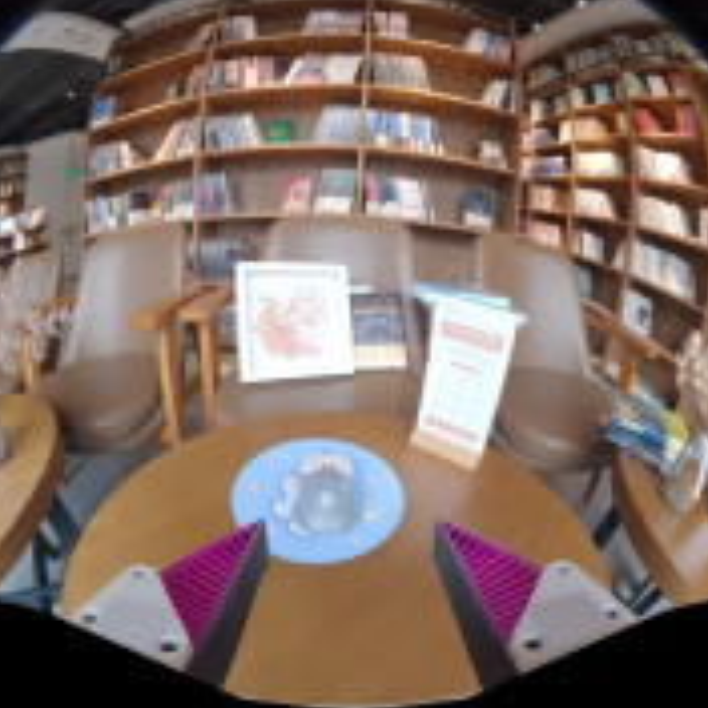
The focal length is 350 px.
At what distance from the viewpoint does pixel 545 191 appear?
2.794 m

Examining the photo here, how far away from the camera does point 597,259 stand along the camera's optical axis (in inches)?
87.19

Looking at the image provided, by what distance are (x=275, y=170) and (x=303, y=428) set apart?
1.871 m

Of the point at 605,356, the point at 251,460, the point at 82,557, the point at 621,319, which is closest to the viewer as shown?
the point at 82,557

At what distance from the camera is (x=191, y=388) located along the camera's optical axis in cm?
102.3

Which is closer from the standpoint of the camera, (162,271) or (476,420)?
(476,420)

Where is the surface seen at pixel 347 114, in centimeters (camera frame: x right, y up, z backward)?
(-3.1, 125.3, -151.0)

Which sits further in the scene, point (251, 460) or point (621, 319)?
point (621, 319)

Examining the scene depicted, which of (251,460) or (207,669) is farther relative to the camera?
(251,460)

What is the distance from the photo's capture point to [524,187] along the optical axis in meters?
3.303

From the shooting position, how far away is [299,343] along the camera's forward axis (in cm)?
86.5

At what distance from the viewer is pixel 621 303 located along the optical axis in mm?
1879

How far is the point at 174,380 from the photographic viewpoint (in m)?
0.801

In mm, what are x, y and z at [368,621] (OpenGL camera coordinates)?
(12, -228, -238)

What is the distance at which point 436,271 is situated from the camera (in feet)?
7.138

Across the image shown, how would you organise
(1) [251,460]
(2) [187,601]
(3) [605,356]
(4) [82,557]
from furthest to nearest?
(3) [605,356] > (1) [251,460] > (4) [82,557] > (2) [187,601]

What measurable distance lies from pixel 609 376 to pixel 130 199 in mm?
3343

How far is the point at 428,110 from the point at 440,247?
90.2 centimetres

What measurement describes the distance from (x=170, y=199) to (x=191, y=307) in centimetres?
144.2

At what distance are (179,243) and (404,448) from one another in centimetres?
93.5

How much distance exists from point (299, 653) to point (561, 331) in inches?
46.45

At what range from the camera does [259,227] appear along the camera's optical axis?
1.989m

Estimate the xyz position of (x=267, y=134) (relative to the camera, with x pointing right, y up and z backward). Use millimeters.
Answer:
(-496, 1300, -1719)
